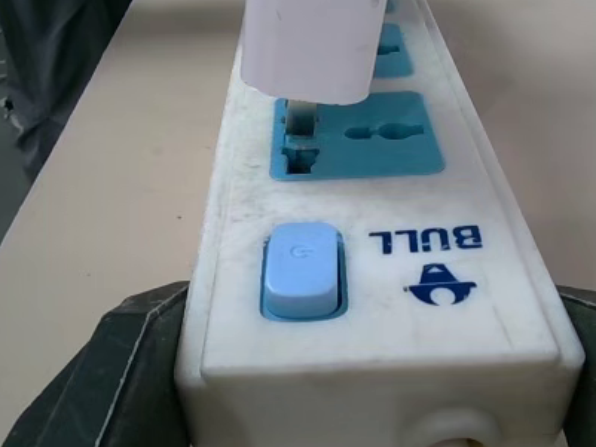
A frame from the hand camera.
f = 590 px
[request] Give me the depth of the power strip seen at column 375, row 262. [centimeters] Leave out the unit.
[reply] 8.8
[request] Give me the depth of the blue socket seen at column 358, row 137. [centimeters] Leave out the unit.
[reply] 11.6
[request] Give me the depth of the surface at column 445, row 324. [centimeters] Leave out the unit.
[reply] 7.8
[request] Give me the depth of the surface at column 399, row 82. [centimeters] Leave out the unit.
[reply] 13.2
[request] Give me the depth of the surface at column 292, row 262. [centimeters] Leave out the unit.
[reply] 8.4
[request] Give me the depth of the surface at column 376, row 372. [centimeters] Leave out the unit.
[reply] 7.4
